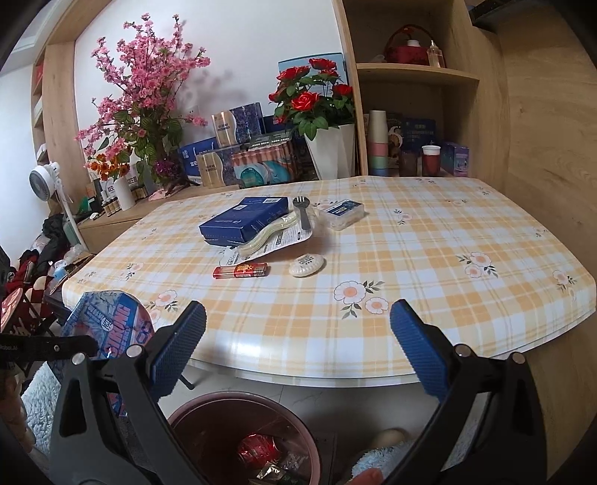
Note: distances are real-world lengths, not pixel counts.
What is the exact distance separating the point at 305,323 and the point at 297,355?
1.55 inches

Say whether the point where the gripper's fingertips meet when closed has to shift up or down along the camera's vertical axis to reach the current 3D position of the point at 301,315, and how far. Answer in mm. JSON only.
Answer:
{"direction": "down", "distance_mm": 49}

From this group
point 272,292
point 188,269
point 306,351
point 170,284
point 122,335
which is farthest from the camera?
point 188,269

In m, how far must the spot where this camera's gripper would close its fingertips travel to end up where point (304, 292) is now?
0.16

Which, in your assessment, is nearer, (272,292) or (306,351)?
(306,351)

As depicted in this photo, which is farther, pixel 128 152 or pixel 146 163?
pixel 146 163

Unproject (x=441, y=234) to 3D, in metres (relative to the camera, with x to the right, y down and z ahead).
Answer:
(0.245, -0.009, 0.344)

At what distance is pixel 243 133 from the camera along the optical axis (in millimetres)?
867

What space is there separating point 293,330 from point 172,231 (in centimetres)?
45.8

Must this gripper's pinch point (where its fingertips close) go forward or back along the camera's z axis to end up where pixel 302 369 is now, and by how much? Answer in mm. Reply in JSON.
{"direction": "forward", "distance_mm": 71}

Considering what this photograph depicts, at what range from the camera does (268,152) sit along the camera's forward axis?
0.70m

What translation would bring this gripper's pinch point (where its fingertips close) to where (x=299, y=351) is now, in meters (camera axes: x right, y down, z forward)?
(-0.001, 0.077, 0.083)

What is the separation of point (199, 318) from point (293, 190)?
0.58 meters

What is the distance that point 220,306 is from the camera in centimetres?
27.7

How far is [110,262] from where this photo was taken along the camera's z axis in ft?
1.44

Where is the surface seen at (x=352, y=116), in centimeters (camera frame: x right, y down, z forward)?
(16.7, -38.4, 63.4)

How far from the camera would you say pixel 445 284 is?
24.6 centimetres

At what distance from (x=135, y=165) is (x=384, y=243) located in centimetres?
143.2

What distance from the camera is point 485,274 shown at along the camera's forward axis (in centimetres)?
24.0

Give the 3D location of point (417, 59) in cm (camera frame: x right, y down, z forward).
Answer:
(42.7, -65.3, 55.5)

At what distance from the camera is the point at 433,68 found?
44.0 cm

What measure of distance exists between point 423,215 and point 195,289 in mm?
430

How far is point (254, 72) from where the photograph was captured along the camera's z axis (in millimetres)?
859

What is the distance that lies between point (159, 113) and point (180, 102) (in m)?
0.16

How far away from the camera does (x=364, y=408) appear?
50.1 centimetres

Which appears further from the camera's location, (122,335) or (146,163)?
(146,163)

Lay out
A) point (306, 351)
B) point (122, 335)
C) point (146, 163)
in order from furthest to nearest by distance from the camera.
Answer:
point (146, 163) → point (306, 351) → point (122, 335)
